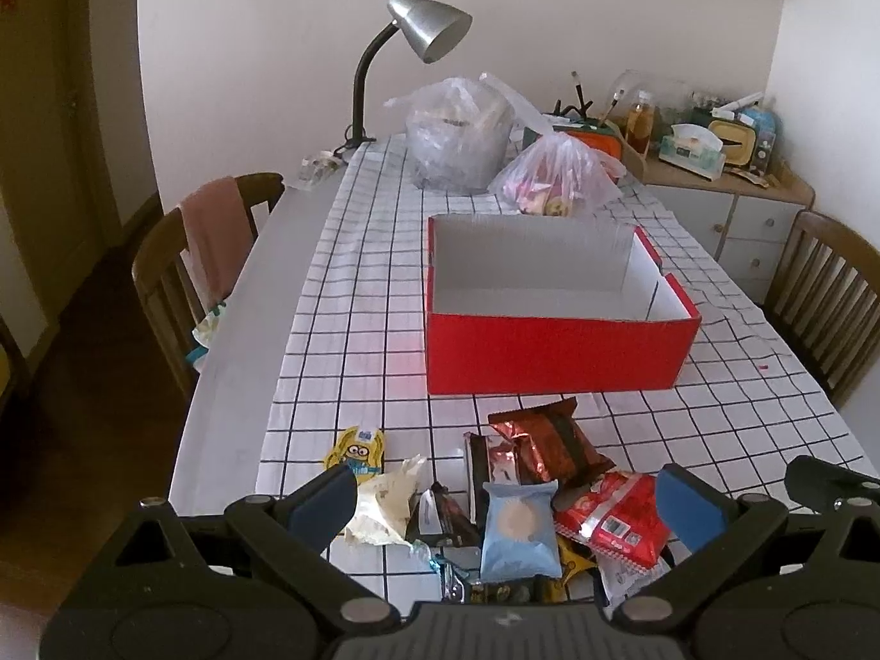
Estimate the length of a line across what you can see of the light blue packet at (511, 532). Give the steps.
Actual span: about 5.4 cm
Opposite edges: (485, 532), (555, 532)
Span in the image = 555 - 485 = 70 px
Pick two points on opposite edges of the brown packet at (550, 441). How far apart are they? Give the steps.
Actual span: about 7.6 cm
Opposite edges: (530, 408), (575, 483)
Span in the image = sqrt((575 - 530)^2 + (483 - 408)^2) = 87 px
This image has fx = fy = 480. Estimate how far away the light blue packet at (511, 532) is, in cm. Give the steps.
Distance = focal length * actual span / span in the image = 480 * 5.4 / 70 = 37.0 cm
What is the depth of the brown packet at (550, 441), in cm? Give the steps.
Distance = focal length * actual span / span in the image = 480 * 7.6 / 87 = 41.9 cm
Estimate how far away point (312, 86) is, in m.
1.018
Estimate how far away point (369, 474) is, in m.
0.405
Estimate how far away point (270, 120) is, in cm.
104.1
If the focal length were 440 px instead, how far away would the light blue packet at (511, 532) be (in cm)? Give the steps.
Distance = focal length * actual span / span in the image = 440 * 5.4 / 70 = 33.9 cm
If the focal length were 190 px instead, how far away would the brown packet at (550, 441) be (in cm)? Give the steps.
Distance = focal length * actual span / span in the image = 190 * 7.6 / 87 = 16.6 cm
